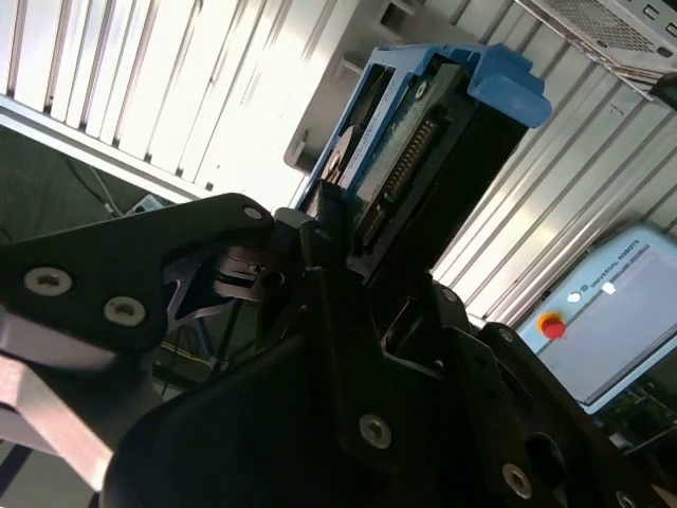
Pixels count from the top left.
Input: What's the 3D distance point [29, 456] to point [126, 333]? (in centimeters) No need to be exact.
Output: 130 cm
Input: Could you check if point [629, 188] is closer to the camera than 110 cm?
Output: Yes
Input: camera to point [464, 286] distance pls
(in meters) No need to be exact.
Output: 0.61 m
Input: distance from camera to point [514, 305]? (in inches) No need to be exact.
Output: 25 in
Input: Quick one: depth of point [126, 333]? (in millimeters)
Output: 65 mm
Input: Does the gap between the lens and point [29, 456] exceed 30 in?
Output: Yes
